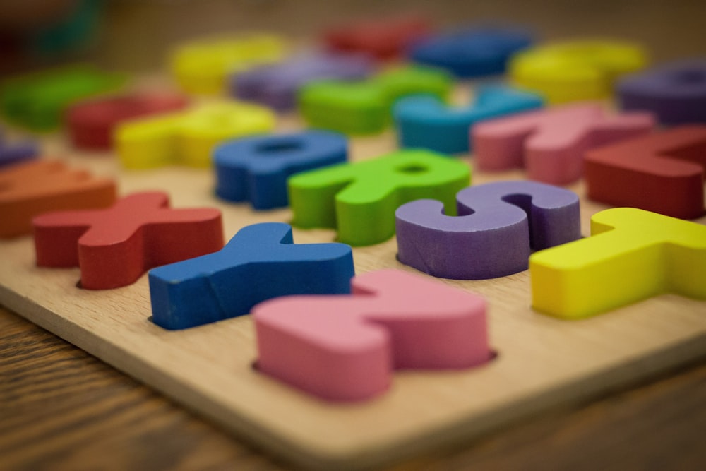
farther one between the red foam letter near (126, 238) and the yellow foam letter near (188, 134): The yellow foam letter
the pink foam letter near (369, 333) maximum length: 38 mm
